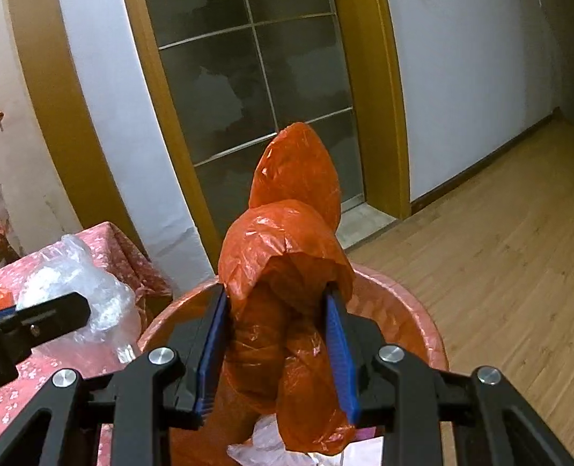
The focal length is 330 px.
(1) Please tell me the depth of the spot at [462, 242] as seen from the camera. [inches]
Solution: Close to 56.7 inches.
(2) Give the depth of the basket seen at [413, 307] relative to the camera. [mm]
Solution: It's about 273 millimetres away.
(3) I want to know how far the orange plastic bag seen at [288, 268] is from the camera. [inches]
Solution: Close to 4.3 inches.
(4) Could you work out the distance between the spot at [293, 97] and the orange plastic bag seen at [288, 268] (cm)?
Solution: Just about 147.4 centimetres.
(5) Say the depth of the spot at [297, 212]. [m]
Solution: It's roughly 0.128 metres from the lens.
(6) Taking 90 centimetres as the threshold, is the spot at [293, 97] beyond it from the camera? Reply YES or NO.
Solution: YES
